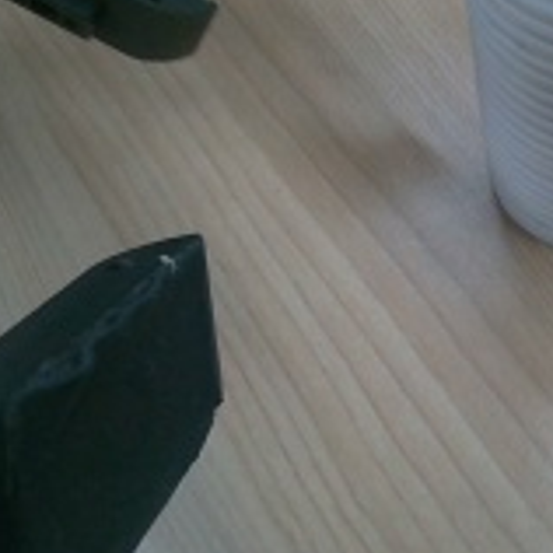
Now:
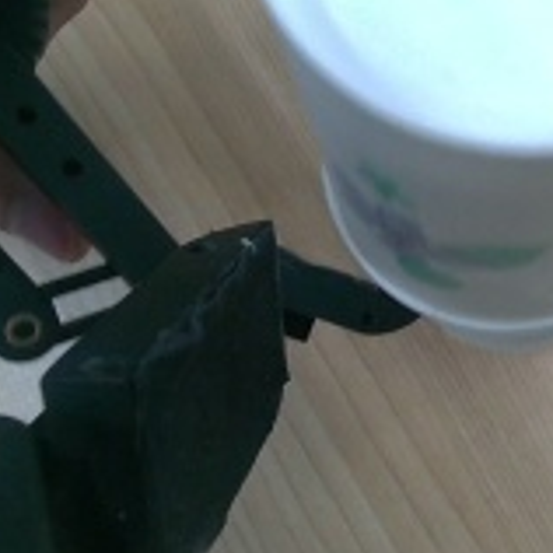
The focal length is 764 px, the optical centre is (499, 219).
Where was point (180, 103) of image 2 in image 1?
[253, 65]
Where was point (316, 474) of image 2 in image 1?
[405, 399]
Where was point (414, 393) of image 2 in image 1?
[510, 306]
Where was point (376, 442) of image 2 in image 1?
[471, 360]
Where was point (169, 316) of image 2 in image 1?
on the gripper
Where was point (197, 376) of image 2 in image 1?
on the gripper
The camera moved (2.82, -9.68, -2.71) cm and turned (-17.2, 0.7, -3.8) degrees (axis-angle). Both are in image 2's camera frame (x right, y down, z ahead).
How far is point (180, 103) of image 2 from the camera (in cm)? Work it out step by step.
In image 1: (253, 65)
Lens distortion: small
Corrected for the turn = (253, 65) rotated by (17.2, -0.7, 3.8) degrees = (233, -218)
Shift in y = -218 − 103 = -321 px
Pixels from centre = -218 − 219 = -437 px
Depth = (focal length × move down − pixels from centre × move ahead) / shift = (764 × (-9.68) − (-437) × (-2.71)) / (-321) = (-7395.52 − 1184.27) / (-321) = -8579.79 / (-321) = 26.7 cm
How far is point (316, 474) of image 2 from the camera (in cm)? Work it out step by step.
In image 1: (405, 399)
Lens distortion: small
Corrected for the turn = (405, 399) rotated by (17.2, -0.7, 3.8) degrees = (394, 160)
Shift in y = 160 − 474 = -314 px
Pixels from centre = 160 − 219 = -59 px
Depth = (focal length × move down − pixels from centre × move ahead) / shift = (764 × (-9.68) − (-59) × (-2.71)) / (-314) = (-7395.52 − 159.89) / (-314) = -7555.41 / (-314) = 24.1 cm
